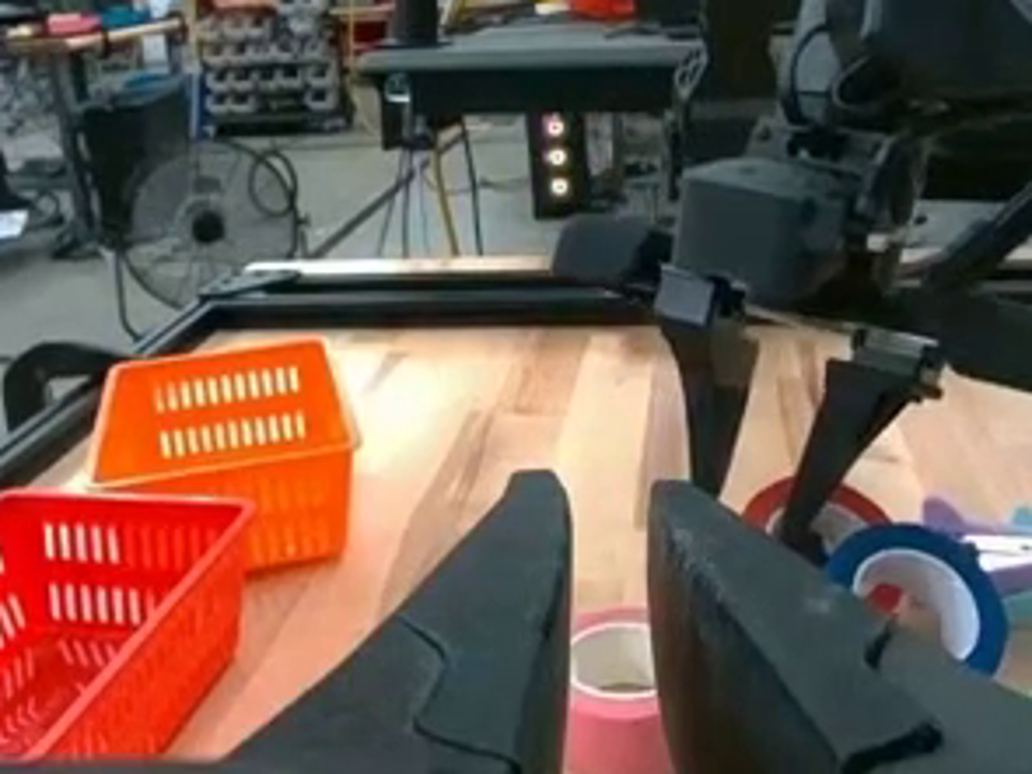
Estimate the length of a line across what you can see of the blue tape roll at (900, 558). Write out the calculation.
Physical span ≈ 6.3 cm
Edges: (854, 534), (1008, 631)
Span in pixels = √((1008 − 854)² + (631 − 534)²) = 182 px
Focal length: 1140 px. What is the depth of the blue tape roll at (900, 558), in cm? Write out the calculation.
Distance = focal length × physical span ÷ span in pixels = 1140 × 6.3 ÷ 182 = 39.5 cm
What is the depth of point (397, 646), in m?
0.07
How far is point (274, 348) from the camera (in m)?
0.63
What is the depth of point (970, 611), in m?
0.40
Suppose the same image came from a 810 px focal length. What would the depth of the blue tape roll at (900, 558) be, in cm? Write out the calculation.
Distance = focal length × physical span ÷ span in pixels = 810 × 6.3 ÷ 182 = 28.0 cm
